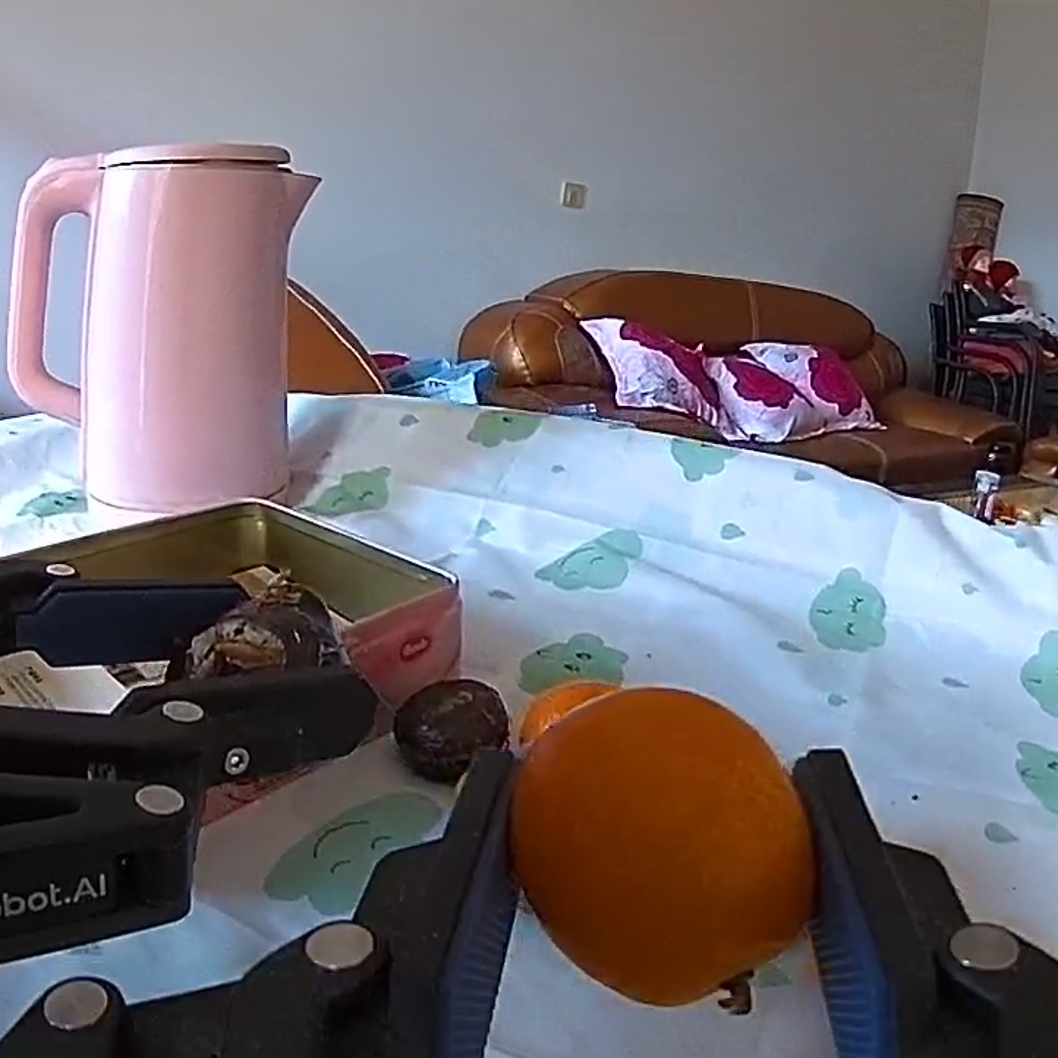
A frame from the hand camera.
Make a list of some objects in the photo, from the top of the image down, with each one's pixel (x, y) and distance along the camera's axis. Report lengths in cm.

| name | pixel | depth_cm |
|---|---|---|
| brown leather sofa | [537, 346] | 267.3 |
| pink and white pillow | [649, 370] | 260.5 |
| pink and white pillow | [819, 374] | 317.6 |
| pink electric kettle | [180, 403] | 46.4 |
| pink and white pillow | [756, 403] | 282.0 |
| dark brown round fruit | [255, 635] | 17.0 |
| dark brown round fruit | [441, 729] | 29.4 |

